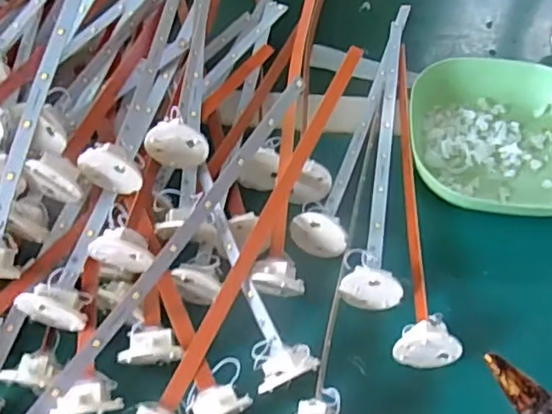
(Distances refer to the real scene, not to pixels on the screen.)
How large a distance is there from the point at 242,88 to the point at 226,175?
13.9cm

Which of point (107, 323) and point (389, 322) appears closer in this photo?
point (107, 323)

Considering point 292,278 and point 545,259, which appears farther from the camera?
point 545,259

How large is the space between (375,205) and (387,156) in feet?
0.163

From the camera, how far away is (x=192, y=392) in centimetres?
32.8

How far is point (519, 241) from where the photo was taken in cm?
41.4

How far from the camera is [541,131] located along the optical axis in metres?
0.466

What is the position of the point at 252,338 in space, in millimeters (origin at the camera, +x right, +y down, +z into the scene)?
(-14, 78, 346)

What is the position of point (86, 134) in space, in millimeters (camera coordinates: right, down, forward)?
(-122, -47, 383)

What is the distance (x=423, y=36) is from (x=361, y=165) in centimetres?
19.0

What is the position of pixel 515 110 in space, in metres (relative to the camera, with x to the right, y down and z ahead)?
(0.197, -0.079, 0.479)

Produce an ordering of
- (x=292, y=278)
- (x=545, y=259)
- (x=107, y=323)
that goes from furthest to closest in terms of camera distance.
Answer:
1. (x=545, y=259)
2. (x=292, y=278)
3. (x=107, y=323)

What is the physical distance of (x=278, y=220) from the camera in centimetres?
38.3

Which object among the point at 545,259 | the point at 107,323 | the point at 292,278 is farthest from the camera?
the point at 545,259

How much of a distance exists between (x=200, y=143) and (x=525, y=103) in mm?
279

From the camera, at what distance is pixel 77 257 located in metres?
0.351

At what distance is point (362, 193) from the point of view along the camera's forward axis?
422 millimetres

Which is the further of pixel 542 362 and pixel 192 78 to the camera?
pixel 192 78

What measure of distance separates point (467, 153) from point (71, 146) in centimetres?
28.4

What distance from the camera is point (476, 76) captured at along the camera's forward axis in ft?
1.579

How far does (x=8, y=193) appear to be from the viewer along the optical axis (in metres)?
0.344

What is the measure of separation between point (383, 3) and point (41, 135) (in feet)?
1.185

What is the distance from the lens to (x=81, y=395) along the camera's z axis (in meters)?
0.320
